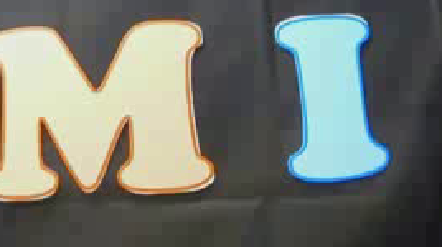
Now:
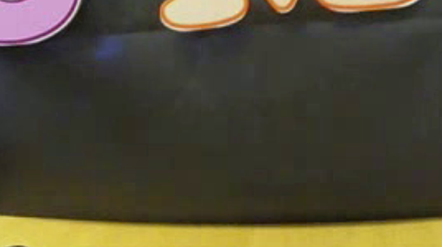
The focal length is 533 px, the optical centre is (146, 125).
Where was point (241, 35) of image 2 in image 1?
[52, 207]
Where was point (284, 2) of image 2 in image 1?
[89, 183]
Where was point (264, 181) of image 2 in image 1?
out of view
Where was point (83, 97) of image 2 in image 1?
out of view
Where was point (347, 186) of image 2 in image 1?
out of view
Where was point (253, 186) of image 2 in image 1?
out of view
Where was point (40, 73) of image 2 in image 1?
out of view
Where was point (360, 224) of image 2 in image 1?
out of view
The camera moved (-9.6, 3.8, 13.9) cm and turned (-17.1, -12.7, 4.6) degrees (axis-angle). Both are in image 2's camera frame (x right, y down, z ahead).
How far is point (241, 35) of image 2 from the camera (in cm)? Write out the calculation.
Match in image 1: (52, 207)
Lens distortion: too large to triangulate
Depth ≈ 73.4 cm
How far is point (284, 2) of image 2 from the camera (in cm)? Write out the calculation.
Match in image 1: (89, 183)
Lens distortion: too large to triangulate
Depth ≈ 70.5 cm
